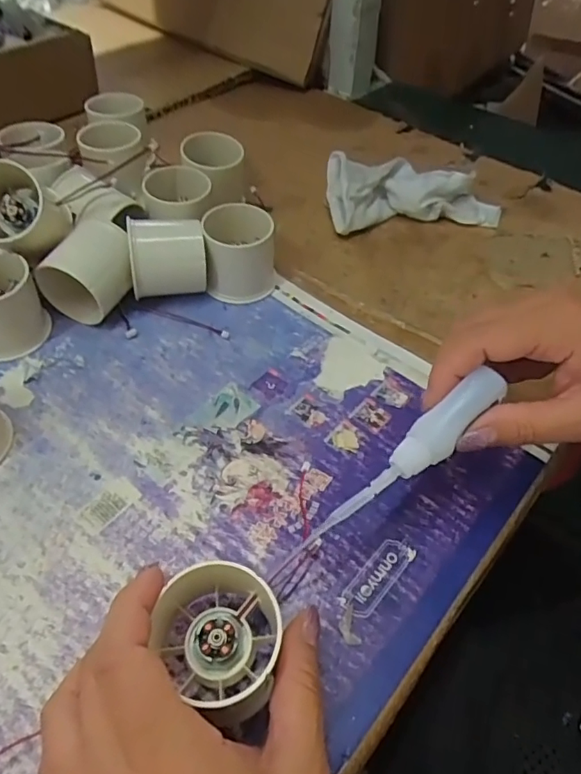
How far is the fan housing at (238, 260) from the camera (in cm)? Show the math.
Edge pixels: (238, 203), (238, 304)
Actual size ≈ 7.5 cm
Apparent size = 304 - 203 = 101 px
Focal length ≈ 540 px
Depth = focal length · actual size / apparent size = 540 · 7.5 / 101 = 40.1 cm
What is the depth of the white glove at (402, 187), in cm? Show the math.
Edge pixels: (328, 207), (499, 207)
Actual size ≈ 15.2 cm
Apparent size = 499 - 328 = 171 px
Depth = focal length · actual size / apparent size = 540 · 15.2 / 171 = 48.0 cm
